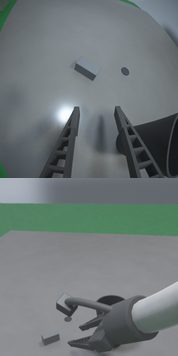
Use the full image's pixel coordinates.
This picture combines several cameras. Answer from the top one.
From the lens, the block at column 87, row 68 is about 16cm away.
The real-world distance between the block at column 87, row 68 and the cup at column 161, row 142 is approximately 14cm.
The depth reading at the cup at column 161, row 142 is 6cm.
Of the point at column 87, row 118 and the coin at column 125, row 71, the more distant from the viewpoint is the coin at column 125, row 71.
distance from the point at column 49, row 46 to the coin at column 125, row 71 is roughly 17cm
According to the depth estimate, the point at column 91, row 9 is 29cm from the camera.
